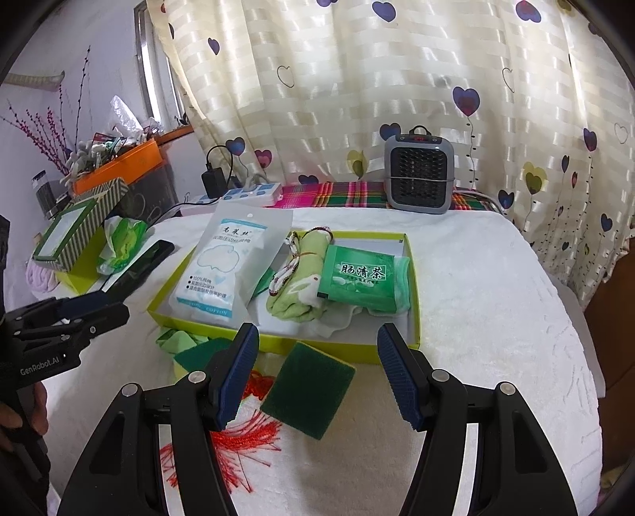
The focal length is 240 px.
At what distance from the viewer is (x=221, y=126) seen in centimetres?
45.3

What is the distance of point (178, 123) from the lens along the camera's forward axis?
1.823ft

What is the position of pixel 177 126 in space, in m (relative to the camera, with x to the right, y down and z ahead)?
(-0.419, -0.422, 0.559)

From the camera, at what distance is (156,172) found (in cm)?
54.8

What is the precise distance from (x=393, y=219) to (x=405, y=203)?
4.1 cm

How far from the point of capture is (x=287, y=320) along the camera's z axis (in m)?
0.23

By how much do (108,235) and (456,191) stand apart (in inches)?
29.56

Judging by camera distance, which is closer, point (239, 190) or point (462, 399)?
point (462, 399)

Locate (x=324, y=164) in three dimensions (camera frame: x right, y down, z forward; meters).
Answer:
(0.018, -0.228, 0.514)

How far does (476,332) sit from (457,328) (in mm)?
21

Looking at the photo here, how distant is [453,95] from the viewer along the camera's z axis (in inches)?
13.49

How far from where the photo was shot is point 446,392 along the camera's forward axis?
2.54 inches

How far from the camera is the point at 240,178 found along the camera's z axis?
561 millimetres

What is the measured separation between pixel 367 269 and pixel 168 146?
67.2 cm

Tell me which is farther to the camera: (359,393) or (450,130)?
(450,130)

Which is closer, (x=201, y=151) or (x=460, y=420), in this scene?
(x=460, y=420)

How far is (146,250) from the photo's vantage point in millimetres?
384
